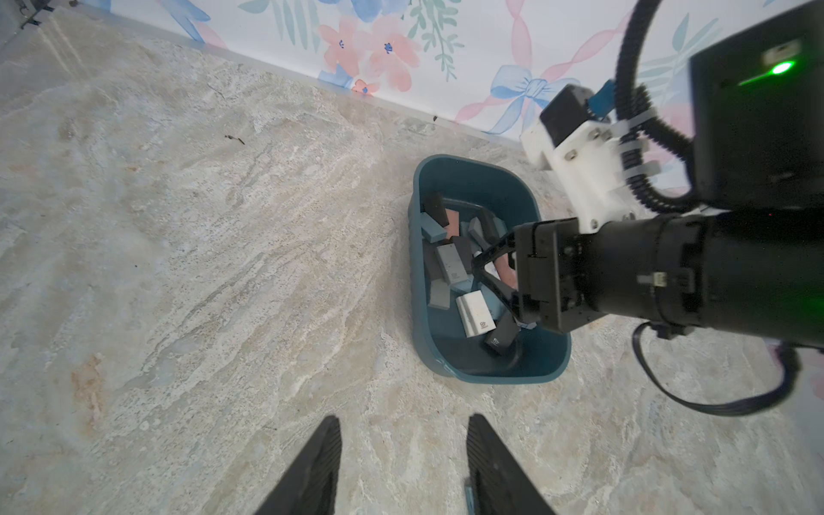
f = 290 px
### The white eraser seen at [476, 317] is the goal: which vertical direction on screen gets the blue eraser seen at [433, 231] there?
down

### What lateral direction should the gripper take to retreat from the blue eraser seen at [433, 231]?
left

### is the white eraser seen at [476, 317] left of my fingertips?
no

